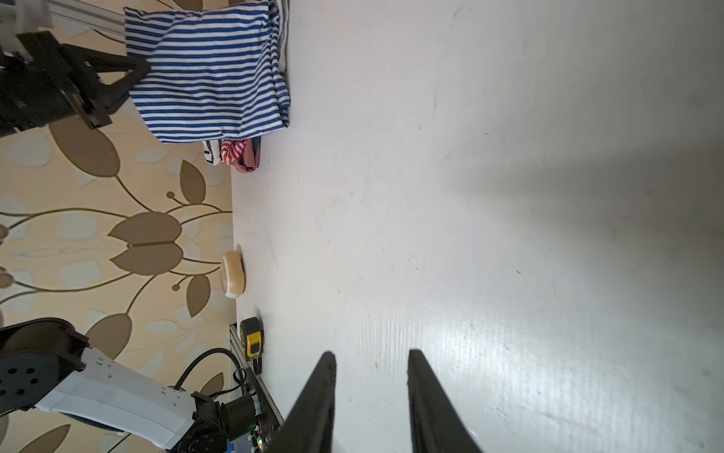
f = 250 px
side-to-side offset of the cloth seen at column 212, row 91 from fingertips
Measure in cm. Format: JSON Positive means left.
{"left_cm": 23.4}

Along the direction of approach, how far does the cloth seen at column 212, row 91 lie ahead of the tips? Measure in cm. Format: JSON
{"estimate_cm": 36.0}

